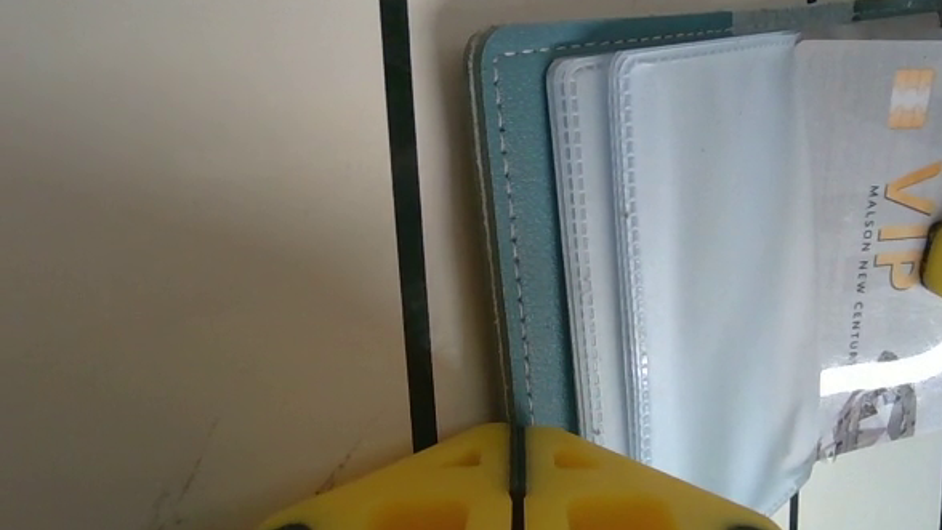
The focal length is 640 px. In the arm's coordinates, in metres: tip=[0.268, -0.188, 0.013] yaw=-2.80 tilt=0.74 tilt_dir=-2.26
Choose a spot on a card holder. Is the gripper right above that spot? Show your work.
Card holder: at (529, 239)
Going straight down, the gripper lands at: (498, 444)
Error right in the picture ≈ -0.001 m
Error up in the picture ≈ 0.032 m
Picture right, in the arm's axes = (cos(yaw), sin(yaw)) = (cos(-2.80), sin(-2.80)) = (-0.942, -0.335)
Picture up, in the arm's axes = (-sin(yaw), cos(yaw)) = (0.335, -0.942)
Move = error right × picture right + error up × picture up = -0.001 × (-0.942, -0.335) + 0.032 × (0.335, -0.942) = (0.012, -0.030) m
Goal = tip + move = (0.268, -0.188) + (0.012, -0.030) = (0.280, -0.218) m
Length of the move = √(0.012² + (-0.030)²) = 0.032 m
Lined up (within 0.02 m)? 0.032 ≥ 0.02, so no
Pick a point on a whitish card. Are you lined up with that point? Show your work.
Whitish card: at (897, 157)
Going straight down, the gripper lands at: (498, 444)
Error right in the picture ≈ 0.079 m
Error up in the picture ≈ 0.044 m
Picture right, in the arm's axes = (cos(yaw), sin(yaw)) = (cos(-2.80), sin(-2.80)) = (-0.942, -0.335)
Picture up, in the arm's axes = (-sin(yaw), cos(yaw)) = (0.335, -0.942)
Move = error right × picture right + error up × picture up = 0.079 × (-0.942, -0.335) + 0.044 × (0.335, -0.942) = (-0.060, -0.068) m
Goal = tip + move = (0.268, -0.188) + (-0.060, -0.068) = (0.208, -0.256) m
Length of the move = √((-0.060)² + (-0.068)²) = 0.091 m
Lined up (within 0.02 m)? 0.091 ≥ 0.02, so no
